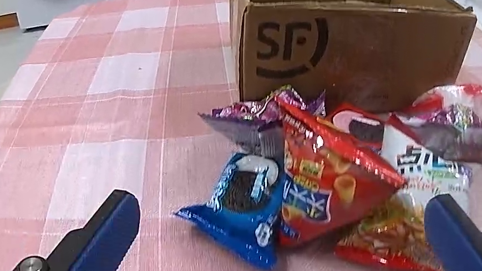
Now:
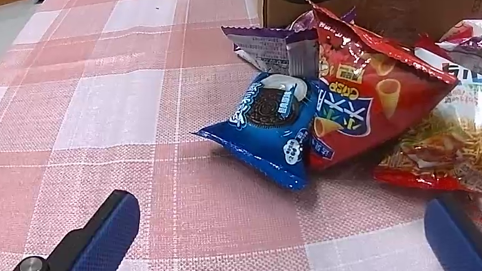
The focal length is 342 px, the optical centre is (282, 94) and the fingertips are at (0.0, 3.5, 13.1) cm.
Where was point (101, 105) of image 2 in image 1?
[89, 175]
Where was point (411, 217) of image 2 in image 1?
out of view
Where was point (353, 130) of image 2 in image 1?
[315, 217]
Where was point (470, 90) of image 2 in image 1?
[428, 176]
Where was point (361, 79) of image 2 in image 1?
[321, 174]
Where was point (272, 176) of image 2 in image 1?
[246, 255]
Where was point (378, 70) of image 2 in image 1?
[335, 167]
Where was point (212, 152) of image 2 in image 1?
[193, 228]
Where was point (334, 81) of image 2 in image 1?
[297, 175]
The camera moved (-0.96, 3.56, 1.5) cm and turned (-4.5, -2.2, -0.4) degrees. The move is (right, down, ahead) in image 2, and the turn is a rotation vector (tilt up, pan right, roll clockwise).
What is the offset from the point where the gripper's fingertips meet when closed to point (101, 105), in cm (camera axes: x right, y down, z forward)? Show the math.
In image 1: (89, 175)
Lens distortion: too large to triangulate
Depth by eye ≈ 22.4 cm
Right of the camera ≈ -13.1 cm
Down from the camera ≈ 0.8 cm
From the fingertips = (right, down, depth) − fingertips = (-13.1, 0.8, 22.4) − (0.0, 3.5, 13.1) = (-13.1, -2.7, 9.3) cm
Between the fingers? no
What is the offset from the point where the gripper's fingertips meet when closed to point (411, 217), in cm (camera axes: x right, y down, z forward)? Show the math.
In image 1: out of view, so can't triangulate
Depth by eye ≈ 16.3 cm
Right of the camera ≈ 6.8 cm
Down from the camera ≈ 6.5 cm
From the fingertips = (right, down, depth) − fingertips = (6.8, 6.5, 16.3) − (0.0, 3.5, 13.1) = (6.8, 3.0, 3.2) cm
Between the fingers? no
